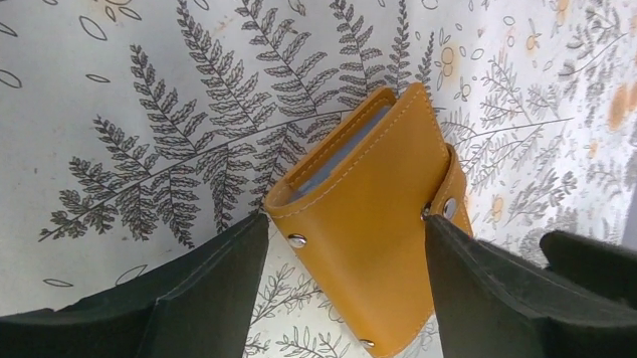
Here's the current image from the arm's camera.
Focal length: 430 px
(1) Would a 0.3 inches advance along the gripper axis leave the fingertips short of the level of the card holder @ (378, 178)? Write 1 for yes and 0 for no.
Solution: 1
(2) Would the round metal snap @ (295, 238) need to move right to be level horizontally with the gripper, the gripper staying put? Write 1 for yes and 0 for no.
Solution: 1
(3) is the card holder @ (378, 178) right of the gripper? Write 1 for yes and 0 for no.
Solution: 1
